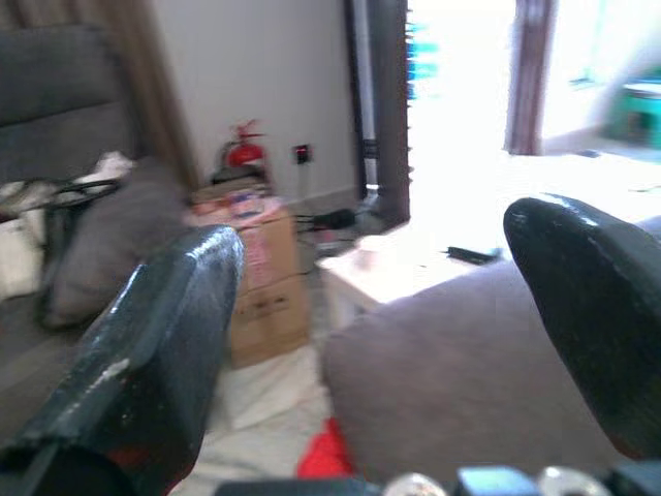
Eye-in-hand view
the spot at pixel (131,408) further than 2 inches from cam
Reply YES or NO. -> YES
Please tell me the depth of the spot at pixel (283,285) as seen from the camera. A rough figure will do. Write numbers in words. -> forty-four inches
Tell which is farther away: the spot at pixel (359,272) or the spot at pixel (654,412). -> the spot at pixel (359,272)
